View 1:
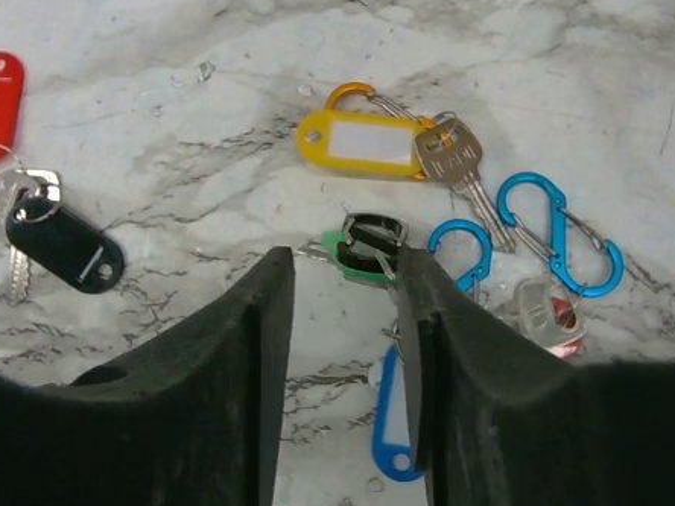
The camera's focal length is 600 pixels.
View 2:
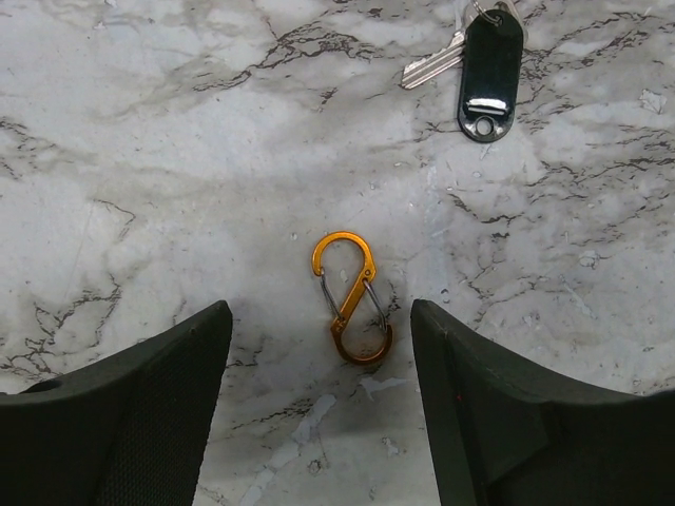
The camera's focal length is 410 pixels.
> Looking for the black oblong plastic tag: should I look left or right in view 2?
Right
